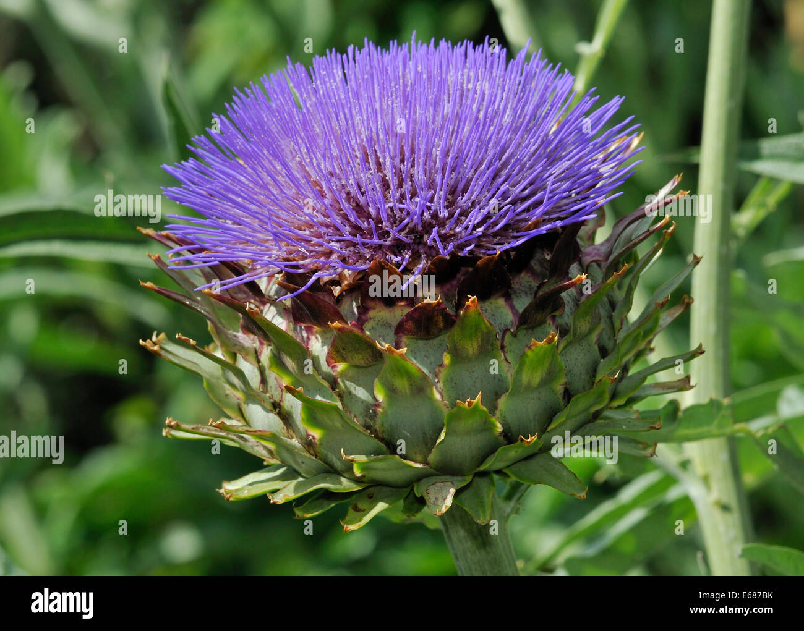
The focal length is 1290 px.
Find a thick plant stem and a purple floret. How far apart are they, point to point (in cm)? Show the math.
Thick plant stem: at (479, 544), depth ≈ 30.3 cm
Purple floret: at (396, 160), depth ≈ 29.0 cm
Offset in the image plane ≈ 9.1 cm
Depth offset = 30.3 - 29.0 = 1.3 cm
Total distance = sqrt(offset in the image plane^2 + depth offset^2) = sqrt(9.1^2 + 1.3^2) = 9.2 cm
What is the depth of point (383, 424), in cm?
28.0
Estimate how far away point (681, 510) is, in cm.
35.2
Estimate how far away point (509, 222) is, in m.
0.29
